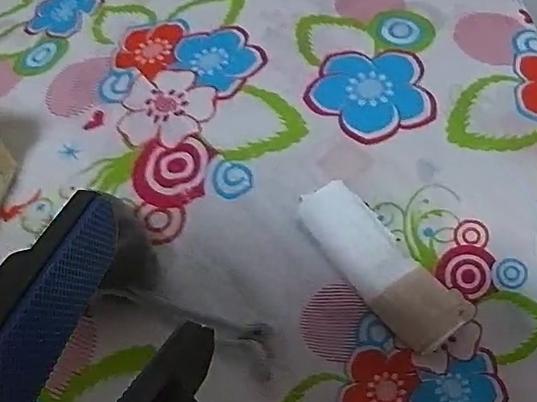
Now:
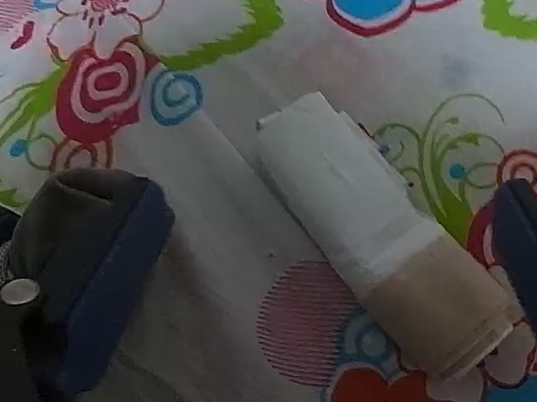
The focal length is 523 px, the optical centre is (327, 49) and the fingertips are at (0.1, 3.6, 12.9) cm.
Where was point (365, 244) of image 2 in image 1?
[372, 272]
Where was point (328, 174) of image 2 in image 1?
[348, 230]
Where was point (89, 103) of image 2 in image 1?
[163, 180]
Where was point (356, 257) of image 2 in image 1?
[366, 279]
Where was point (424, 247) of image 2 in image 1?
[410, 272]
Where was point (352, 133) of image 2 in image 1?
[361, 207]
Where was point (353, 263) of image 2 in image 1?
[364, 282]
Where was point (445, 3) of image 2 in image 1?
[421, 123]
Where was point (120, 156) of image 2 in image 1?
[192, 218]
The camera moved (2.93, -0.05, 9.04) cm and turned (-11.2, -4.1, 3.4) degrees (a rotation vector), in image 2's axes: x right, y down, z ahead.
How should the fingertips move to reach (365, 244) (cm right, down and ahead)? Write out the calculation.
In image 1: (372, 272)
Lens distortion: too large to triangulate
Depth: about 13.0 cm
Right of the camera: about 1.0 cm
Down from the camera: about 5.1 cm
From the fingertips = (right, down, depth) - fingertips = (1.0, 5.1, 13.0) - (0.1, 3.6, 12.9) = (0.9, 1.5, 0.1) cm
If I closed now, would that point be between the fingertips? maybe
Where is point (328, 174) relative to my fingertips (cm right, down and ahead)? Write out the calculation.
In image 1: (348, 230)
Lens distortion: small
Corrected for the turn = (348, 230) rotated by (11.2, 4.1, -3.4) degrees = (391, 120)
Shift in x = 391 - 328 = 63 px
Pixels from centre = 391 - 327 = 64 px
Depth = (focal length * move right - pixels from centre * move ahead) / shift = (523 * 2.93 - 64 * 9.04) / 63 = (1532.39 - 578.56) / 63 = 953.83 / 63 = 15.1 cm
Right of the camera = (x - centre x) * depth / focal length = (328 - 327) * 15.1 / 523 = 0.0 cm
Down from the camera = (y - centre y) * depth / focal length = (174 - 49) * 15.1 / 523 = 3.6 cm
From the fingertips = (right, down, depth) - fingertips = (0.0, 3.6, 15.1) - (0.1, 3.6, 12.9) = (-0.1, 0.0, 2.2) cm
If I closed now, would that point be between the fingertips? no
